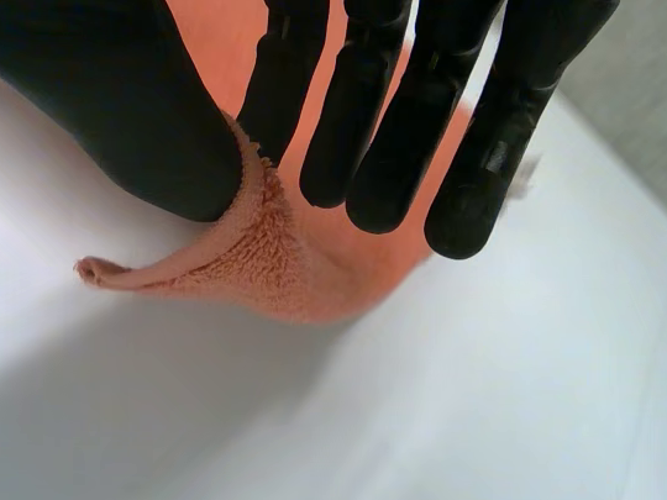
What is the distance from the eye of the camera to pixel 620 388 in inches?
14.81

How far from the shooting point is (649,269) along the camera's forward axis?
528 millimetres

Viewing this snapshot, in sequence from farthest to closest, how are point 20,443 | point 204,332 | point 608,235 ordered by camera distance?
point 608,235, point 204,332, point 20,443

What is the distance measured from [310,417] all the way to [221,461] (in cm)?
4.6

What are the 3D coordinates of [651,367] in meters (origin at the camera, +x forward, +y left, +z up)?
(0.419, -0.265, -0.098)

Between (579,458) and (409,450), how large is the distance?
0.135 metres

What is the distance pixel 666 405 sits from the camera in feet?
1.316

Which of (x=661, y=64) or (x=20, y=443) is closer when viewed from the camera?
(x=20, y=443)

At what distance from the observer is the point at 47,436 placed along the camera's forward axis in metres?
0.174

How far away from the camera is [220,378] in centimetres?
21.4

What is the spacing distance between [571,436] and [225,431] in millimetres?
230

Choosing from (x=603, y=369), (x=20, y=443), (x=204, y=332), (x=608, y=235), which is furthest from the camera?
(x=608, y=235)

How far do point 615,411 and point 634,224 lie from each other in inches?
11.44

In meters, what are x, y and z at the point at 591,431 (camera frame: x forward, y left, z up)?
(0.331, -0.170, -0.120)

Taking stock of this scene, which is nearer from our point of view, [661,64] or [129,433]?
[129,433]

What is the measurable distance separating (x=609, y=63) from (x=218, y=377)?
585mm

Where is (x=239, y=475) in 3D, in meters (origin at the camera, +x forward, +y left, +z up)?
(0.200, 0.039, -0.094)

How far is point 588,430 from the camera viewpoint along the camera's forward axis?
330 millimetres

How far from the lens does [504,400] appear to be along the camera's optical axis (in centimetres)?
30.1

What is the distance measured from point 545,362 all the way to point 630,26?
0.427 meters

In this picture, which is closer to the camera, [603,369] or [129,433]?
[129,433]

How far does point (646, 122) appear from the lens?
580 mm

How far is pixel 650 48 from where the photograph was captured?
1.804 feet
